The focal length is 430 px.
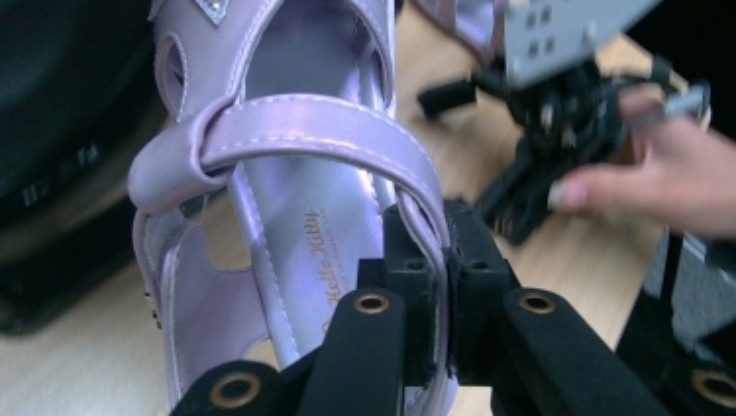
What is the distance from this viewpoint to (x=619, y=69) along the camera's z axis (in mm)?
406

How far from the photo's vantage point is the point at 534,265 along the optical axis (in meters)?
0.29

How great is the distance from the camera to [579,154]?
0.23 meters

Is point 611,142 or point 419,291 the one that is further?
point 611,142

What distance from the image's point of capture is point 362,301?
0.235 ft

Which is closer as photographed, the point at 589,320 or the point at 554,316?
the point at 554,316

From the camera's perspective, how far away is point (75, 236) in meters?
0.22

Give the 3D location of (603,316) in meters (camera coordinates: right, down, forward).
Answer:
(0.160, 0.074, 0.281)

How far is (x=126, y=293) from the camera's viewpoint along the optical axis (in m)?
0.22

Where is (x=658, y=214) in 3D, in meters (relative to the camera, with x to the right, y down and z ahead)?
(0.159, 0.004, 0.226)

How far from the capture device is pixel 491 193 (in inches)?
10.01

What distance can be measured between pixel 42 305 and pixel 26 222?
0.04m

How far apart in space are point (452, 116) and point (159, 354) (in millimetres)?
250

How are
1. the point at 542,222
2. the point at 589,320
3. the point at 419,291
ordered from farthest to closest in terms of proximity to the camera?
the point at 542,222, the point at 589,320, the point at 419,291

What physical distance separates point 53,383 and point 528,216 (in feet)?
0.87

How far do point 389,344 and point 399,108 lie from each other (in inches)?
10.96

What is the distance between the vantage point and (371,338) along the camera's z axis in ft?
0.20

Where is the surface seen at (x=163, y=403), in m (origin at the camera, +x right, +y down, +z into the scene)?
(-0.096, 0.093, 0.203)

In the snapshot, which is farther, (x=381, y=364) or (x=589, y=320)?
(x=589, y=320)

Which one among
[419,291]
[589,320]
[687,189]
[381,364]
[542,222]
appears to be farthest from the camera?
[542,222]

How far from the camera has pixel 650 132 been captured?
23.4 cm

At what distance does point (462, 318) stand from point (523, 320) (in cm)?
1.5

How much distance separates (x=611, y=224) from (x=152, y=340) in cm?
31.6
